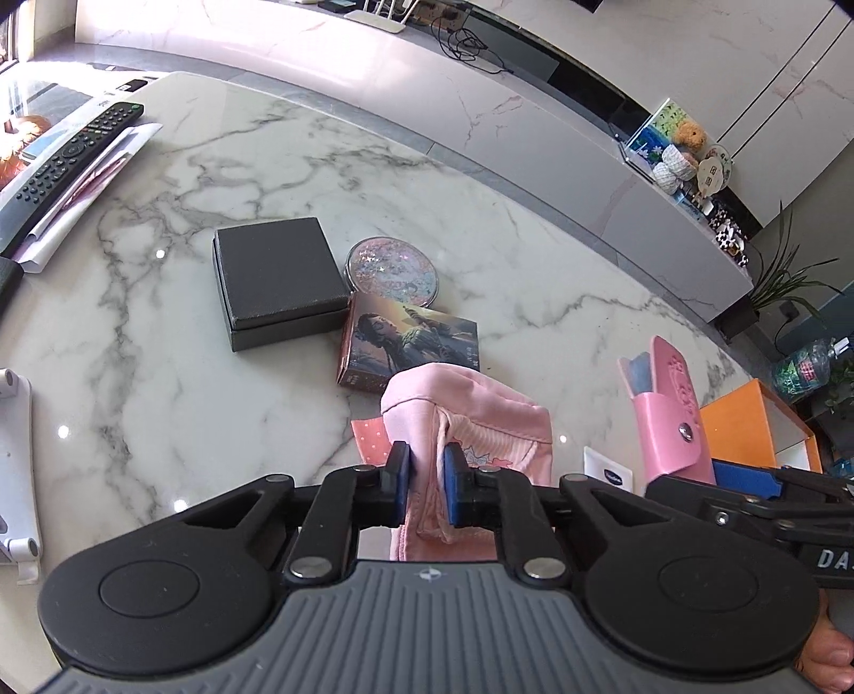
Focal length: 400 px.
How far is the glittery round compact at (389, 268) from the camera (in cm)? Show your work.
Actual size ~ 6.8 cm
Edges: (347, 258), (439, 280)
Size in pixels = sqrt((439 - 347)**2 + (280 - 258)**2) = 95 px
Distance from the camera = focal length * actual size / size in pixels = 400 * 6.8 / 95 = 28.6 cm
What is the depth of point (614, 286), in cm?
42.2
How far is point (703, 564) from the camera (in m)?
0.051
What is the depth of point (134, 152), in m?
0.227
